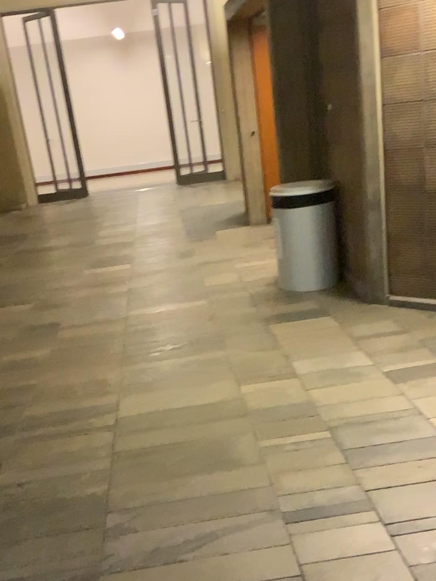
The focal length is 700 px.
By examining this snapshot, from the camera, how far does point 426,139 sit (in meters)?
3.95

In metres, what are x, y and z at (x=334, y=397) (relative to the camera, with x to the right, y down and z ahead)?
(0.53, 0.48, 3.14)

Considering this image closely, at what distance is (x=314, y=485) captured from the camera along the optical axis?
96.6 inches

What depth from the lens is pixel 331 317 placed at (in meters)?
4.25

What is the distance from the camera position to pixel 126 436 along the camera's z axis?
301 cm

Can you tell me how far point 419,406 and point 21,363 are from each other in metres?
2.29

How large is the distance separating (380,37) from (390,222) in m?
1.03

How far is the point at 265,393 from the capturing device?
3.28 metres

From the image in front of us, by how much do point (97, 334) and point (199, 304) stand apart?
770 mm

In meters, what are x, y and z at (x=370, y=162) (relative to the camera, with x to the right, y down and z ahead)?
(0.91, -0.76, 4.20)

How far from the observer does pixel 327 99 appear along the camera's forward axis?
486 centimetres

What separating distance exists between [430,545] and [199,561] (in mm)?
697

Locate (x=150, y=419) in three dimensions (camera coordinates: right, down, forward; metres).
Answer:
(-0.31, 0.59, 3.15)

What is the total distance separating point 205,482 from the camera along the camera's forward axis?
2.57m

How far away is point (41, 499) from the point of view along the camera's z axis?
2.58m

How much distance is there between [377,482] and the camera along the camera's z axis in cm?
242
